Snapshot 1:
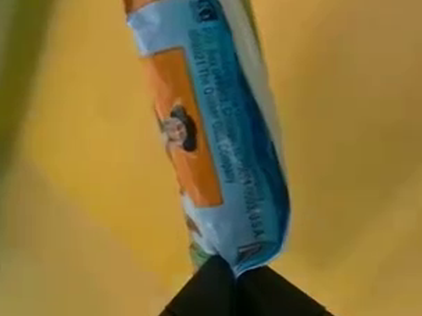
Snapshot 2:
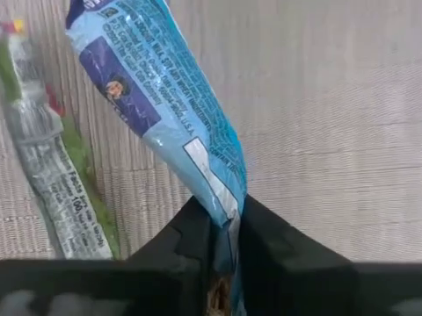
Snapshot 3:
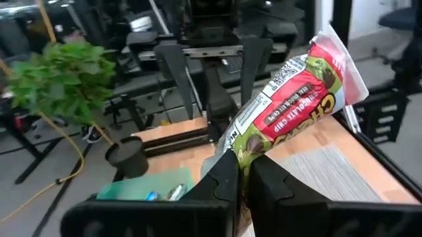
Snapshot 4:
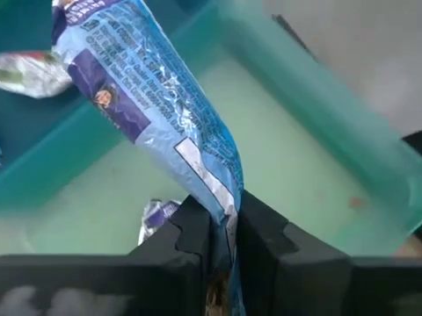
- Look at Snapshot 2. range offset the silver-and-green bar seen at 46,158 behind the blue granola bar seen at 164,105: 42 mm
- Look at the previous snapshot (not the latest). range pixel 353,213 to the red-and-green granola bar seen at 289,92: 61 mm
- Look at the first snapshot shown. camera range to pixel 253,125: 93 mm
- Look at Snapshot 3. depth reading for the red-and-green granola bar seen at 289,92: 88 mm
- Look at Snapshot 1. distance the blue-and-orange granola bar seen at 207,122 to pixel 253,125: 9 mm
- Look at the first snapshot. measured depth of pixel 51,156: 197 mm
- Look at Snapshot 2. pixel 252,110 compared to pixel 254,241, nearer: pixel 254,241
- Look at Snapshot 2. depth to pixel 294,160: 154 mm
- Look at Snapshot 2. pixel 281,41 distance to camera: 145 mm
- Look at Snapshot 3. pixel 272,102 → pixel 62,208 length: 2372 mm
